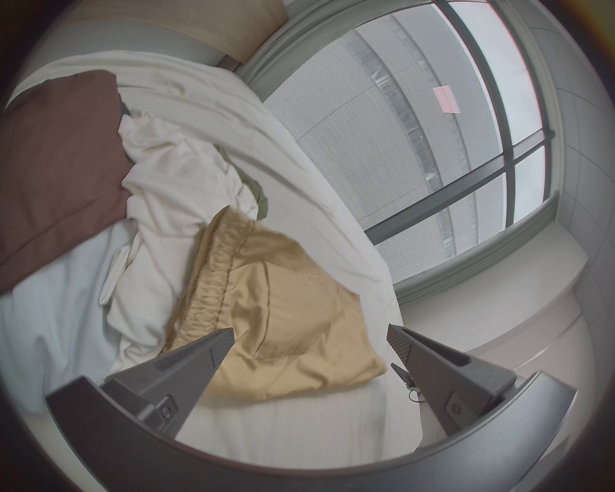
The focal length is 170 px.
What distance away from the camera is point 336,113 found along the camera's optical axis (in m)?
0.875

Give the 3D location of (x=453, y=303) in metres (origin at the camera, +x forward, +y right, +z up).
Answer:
(1.416, 1.635, -0.637)

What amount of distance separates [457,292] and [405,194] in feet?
4.355

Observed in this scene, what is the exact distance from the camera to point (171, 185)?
137 millimetres

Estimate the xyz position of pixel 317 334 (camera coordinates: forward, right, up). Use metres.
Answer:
(0.233, 0.016, -0.133)

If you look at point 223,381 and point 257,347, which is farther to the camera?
point 257,347

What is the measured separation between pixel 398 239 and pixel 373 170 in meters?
0.699

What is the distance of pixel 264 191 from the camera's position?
362mm

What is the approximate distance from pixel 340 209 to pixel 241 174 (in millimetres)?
688

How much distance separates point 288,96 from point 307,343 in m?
1.238

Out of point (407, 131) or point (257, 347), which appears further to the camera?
point (407, 131)

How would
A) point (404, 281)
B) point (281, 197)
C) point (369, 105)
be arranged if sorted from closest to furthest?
1. point (281, 197)
2. point (369, 105)
3. point (404, 281)

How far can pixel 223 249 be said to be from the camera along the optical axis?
5.61 inches

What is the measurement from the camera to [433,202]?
3.695 feet

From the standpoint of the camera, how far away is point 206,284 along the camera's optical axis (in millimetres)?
124

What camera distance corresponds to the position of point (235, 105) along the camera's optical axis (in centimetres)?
43.8

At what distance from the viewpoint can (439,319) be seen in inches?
56.35

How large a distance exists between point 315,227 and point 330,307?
27.5 centimetres

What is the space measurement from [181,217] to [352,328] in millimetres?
401

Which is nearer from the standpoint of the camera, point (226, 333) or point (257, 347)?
point (226, 333)

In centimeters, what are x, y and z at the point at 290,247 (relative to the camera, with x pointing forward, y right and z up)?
(23.4, -2.4, -0.2)

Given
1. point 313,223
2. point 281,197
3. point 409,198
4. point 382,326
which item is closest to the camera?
point 281,197

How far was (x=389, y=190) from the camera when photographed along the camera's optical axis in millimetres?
1194
